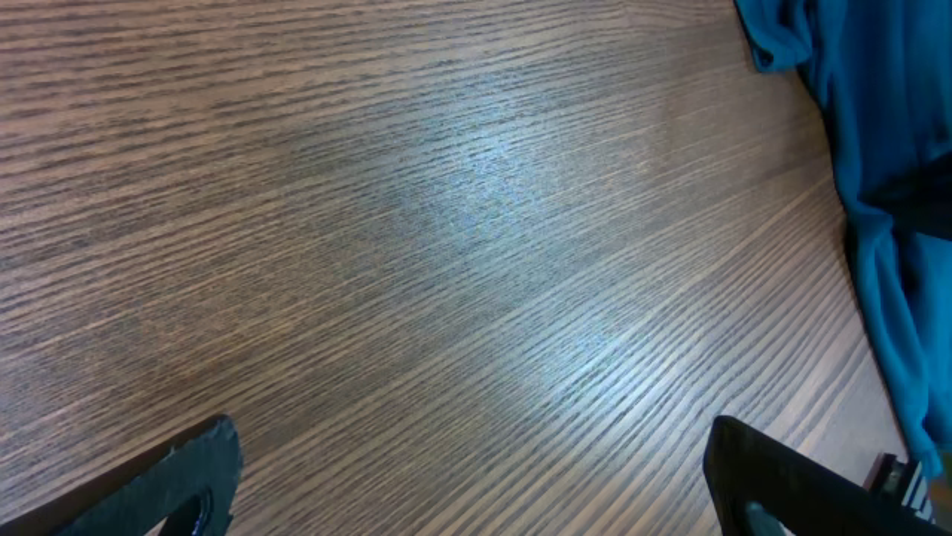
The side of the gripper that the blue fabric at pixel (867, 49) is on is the right.
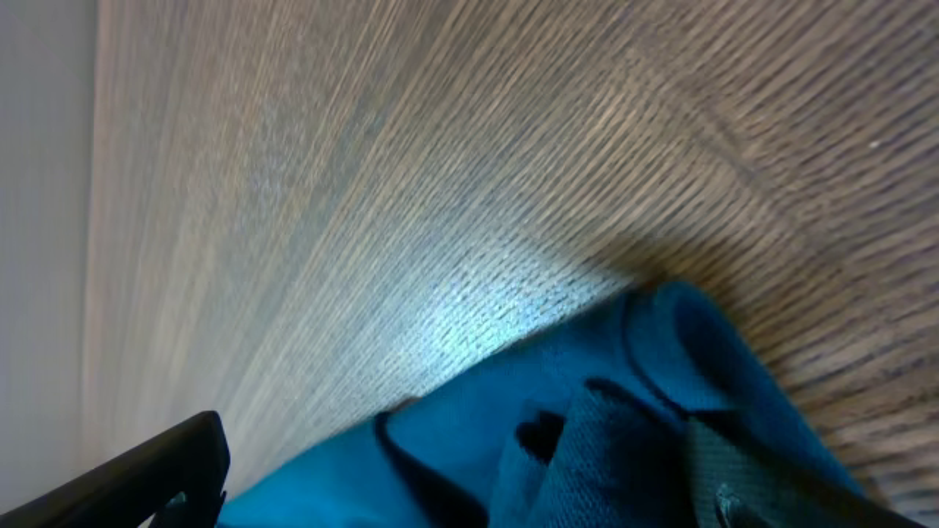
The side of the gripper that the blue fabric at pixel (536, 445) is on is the right.
